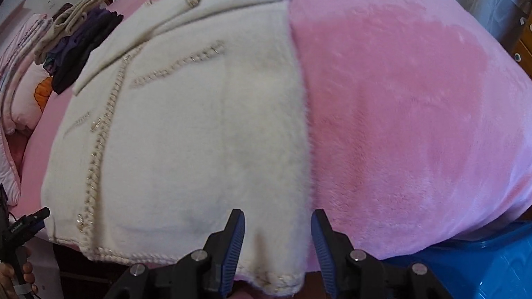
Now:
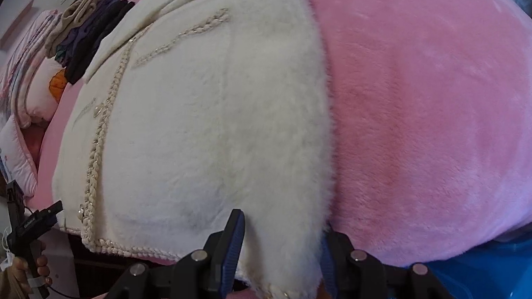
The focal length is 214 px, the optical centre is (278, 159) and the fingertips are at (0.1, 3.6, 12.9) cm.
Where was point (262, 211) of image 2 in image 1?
[257, 214]
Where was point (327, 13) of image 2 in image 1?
[308, 50]
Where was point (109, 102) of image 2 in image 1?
[106, 117]
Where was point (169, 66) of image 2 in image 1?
[169, 90]
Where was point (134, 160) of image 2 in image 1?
[137, 174]
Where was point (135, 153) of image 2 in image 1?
[138, 168]
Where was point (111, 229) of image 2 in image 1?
[110, 238]
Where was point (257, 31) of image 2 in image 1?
[250, 65]
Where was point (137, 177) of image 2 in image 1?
[140, 189]
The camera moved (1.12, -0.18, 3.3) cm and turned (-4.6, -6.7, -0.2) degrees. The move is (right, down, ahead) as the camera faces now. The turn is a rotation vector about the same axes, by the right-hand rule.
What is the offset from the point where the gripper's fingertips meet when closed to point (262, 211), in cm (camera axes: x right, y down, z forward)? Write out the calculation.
Match in image 1: (257, 214)
Lens distortion: small
Without the rotation = (257, 214) rotated by (4.6, 6.7, 0.2) degrees = (282, 196)
Disparity in x = 282 - 262 = 20 px
Pixels from centre = 282 - 278 = 4 px
Depth = (focal length * move right - pixels from centre * move ahead) / disparity = (214 * 1.12 - 4 * 3.3) / 20 = (239.68 - 13.2) / 20 = 226.48 / 20 = 11.3 cm
Right of the camera = (x - centre x) * depth / focal length = (262 - 278) * 11.3 / 214 = -0.8 cm
Down from the camera = (y - centre y) * depth / focal length = (211 - 159) * 11.3 / 214 = 2.7 cm
From the fingertips = (right, down, depth) - fingertips = (-0.8, 2.7, 11.3) - (0.1, 3.6, 12.9) = (-0.9, -0.9, -1.6) cm
Between the fingers? maybe
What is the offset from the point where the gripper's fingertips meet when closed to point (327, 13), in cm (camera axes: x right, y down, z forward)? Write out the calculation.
Match in image 1: (308, 50)
Lens distortion: too large to triangulate
Depth ≈ 13.5 cm
Right of the camera ≈ 3.8 cm
Down from the camera ≈ -11.4 cm
From the fingertips = (right, down, depth) - fingertips = (3.8, -11.4, 13.5) - (0.1, 3.6, 12.9) = (3.7, -15.0, 0.6) cm
Between the fingers? no
